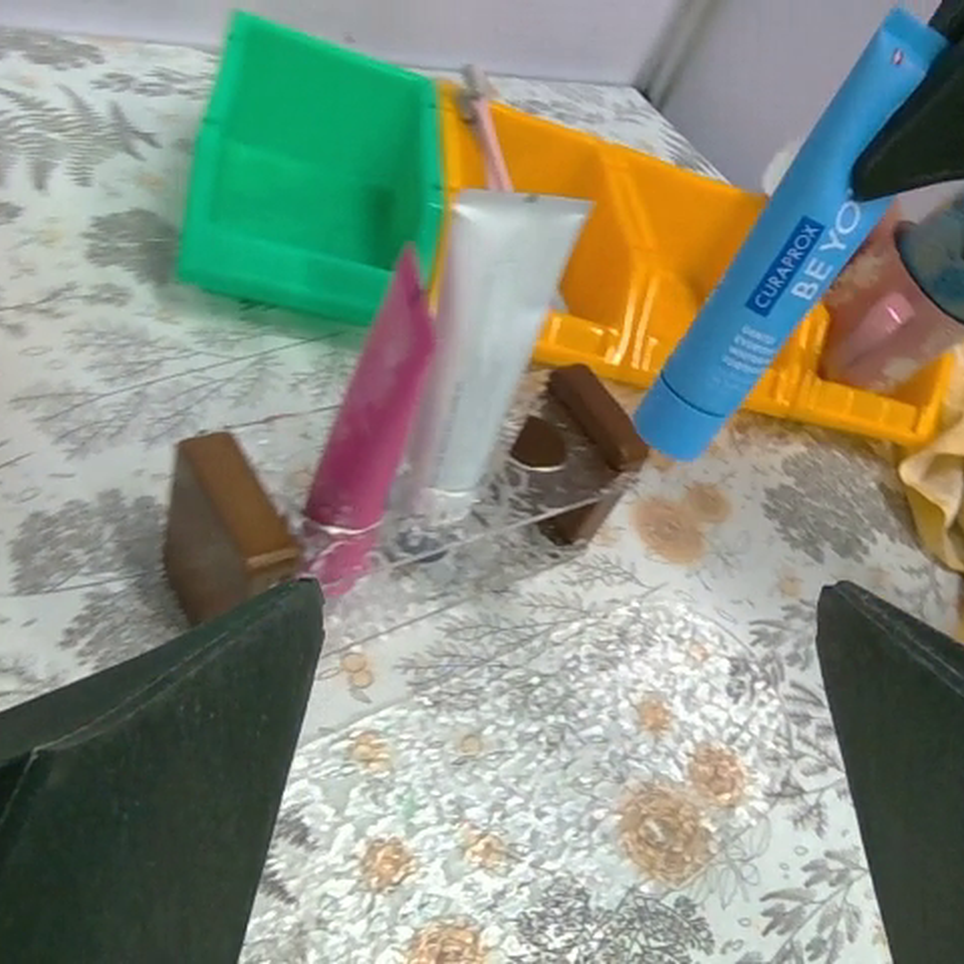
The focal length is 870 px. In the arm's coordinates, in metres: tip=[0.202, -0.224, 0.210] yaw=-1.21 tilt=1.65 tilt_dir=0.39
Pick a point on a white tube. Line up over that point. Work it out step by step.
White tube: pixel (513, 229)
Spot straight below the gripper: (334, 947)
Gap right in the picture ≈ -0.012 m (measured in the arm's xy plane; from this camera angle, the point appears right of the landing spot)
Gap up in the picture ≈ 0.165 m
Picture right, in the arm's axes = (cos(yaw), sin(yaw)) = (cos(-1.21), sin(-1.21)) = (0.353, -0.936)
Picture up, in the arm's axes = (-sin(yaw), cos(yaw)) = (0.936, 0.353)
Move = gap right · picture right + gap up · picture up = -0.012 · (0.353, -0.936) + 0.165 · (0.936, 0.353) = (0.150, 0.069) m
Target = tip + move = (0.202, -0.224) + (0.150, 0.069) = (0.352, -0.155) m
Distance to move = √(0.150² + 0.069²) = 0.165 m
Lined up before the move (within 0.02 m)? 0.165 ≥ 0.02, so no
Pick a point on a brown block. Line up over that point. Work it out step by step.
Brown block: pixel (233, 553)
Spot straight below the gripper: (334, 947)
Gap right in the picture ≈ -0.065 m
Gap up in the picture ≈ 0.089 m
Picture right, in the arm's axes = (cos(yaw), sin(yaw)) = (cos(-1.21), sin(-1.21)) = (0.353, -0.936)
Picture up, in the arm's axes = (-sin(yaw), cos(yaw)) = (0.936, 0.353)
Move = gap right · picture right + gap up · picture up = -0.065 · (0.353, -0.936) + 0.089 · (0.936, 0.353) = (0.060, 0.092) m
Target = tip + move = (0.202, -0.224) + (0.060, 0.092) = (0.262, -0.132) m
Distance to move = √(0.060² + 0.092²) = 0.110 m
Lined up before the move (within 0.02 m)? 0.110 ≥ 0.02, so no
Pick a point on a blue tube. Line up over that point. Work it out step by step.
Blue tube: pixel (814, 225)
Spot straight below the gripper: (334, 947)
Gap right in the picture ≈ 0.067 m
Gap up in the picture ≈ 0.145 m
Picture right, in the arm's axes = (cos(yaw), sin(yaw)) = (cos(-1.21), sin(-1.21)) = (0.353, -0.936)
Picture up, in the arm's axes = (-sin(yaw), cos(yaw)) = (0.936, 0.353)
Move = gap right · picture right + gap up · picture up = 0.067 · (0.353, -0.936) + 0.145 · (0.936, 0.353) = (0.159, -0.012) m
Target = tip + move = (0.202, -0.224) + (0.159, -0.012) = (0.361, -0.236) m
Distance to move = √(0.159² + (-0.012)²) = 0.159 m
Lined up before the move (within 0.02 m)? 0.159 ≥ 0.02, so no
